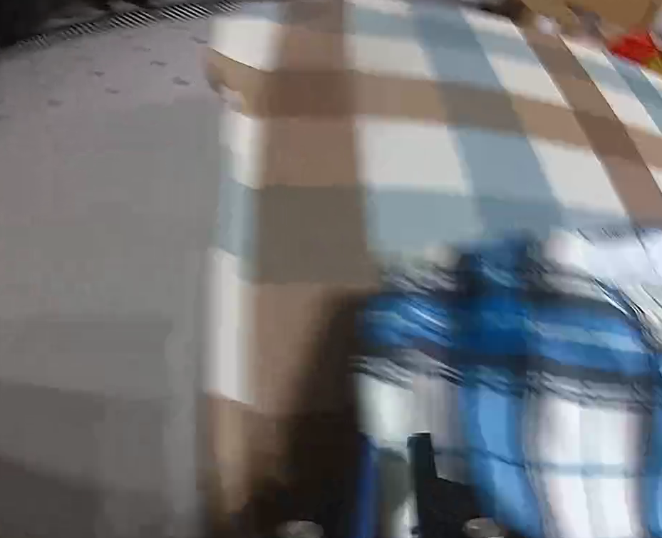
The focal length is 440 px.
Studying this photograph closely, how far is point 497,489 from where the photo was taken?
0.363 ft

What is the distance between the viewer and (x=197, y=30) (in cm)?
27.2

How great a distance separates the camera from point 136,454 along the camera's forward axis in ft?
0.435

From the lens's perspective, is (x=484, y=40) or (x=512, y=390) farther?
(x=484, y=40)

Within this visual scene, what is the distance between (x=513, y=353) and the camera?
12.9cm

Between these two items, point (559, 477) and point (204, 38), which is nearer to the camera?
point (559, 477)

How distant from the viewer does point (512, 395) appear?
123 millimetres

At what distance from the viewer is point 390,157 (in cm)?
21.9

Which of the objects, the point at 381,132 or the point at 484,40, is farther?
the point at 484,40

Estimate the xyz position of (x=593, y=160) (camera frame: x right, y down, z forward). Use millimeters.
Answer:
(168, -78, 246)

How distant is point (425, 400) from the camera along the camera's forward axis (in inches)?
4.97

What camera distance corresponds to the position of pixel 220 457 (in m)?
0.137

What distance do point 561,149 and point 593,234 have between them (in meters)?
0.074

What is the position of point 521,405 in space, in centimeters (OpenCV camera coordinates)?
(5.8, 4.1, 12.1)

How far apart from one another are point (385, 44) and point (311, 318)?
0.711ft

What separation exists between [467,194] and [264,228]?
0.100 metres

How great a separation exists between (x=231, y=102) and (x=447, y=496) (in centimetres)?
22.2

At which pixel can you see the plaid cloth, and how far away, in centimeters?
[640,408], 12.5 centimeters
